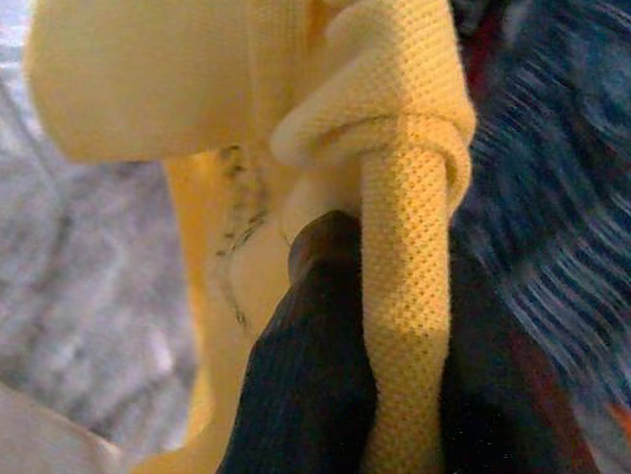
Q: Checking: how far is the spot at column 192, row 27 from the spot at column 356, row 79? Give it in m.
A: 0.058
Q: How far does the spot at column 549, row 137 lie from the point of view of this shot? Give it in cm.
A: 40.3
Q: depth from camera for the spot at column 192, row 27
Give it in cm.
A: 10.5
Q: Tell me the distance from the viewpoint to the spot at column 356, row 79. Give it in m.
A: 0.063
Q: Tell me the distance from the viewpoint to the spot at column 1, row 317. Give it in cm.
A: 80.4
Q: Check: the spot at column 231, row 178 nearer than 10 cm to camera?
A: No.
